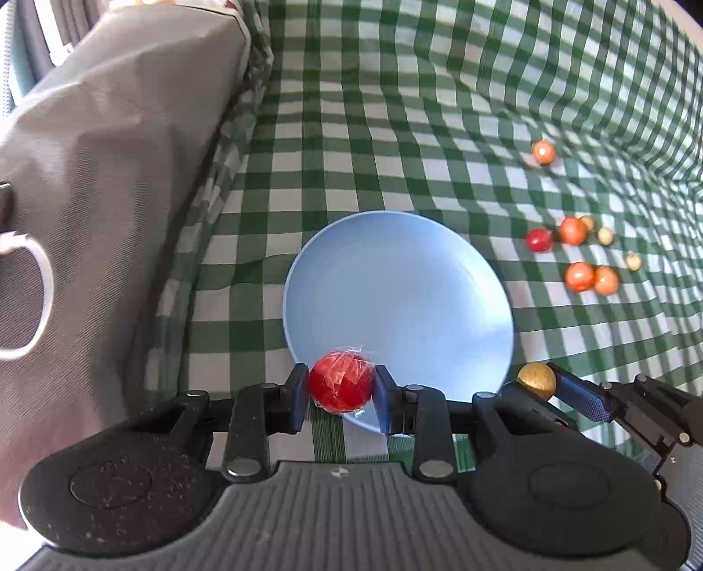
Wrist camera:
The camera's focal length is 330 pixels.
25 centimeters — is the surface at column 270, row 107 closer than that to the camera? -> no
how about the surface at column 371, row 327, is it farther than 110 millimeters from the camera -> yes
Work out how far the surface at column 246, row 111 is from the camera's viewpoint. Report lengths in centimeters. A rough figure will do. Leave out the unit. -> 34
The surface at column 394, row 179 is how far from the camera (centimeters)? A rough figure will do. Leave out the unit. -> 35
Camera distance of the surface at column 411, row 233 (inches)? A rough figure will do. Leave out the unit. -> 12
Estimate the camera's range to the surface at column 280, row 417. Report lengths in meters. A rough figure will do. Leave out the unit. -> 0.10
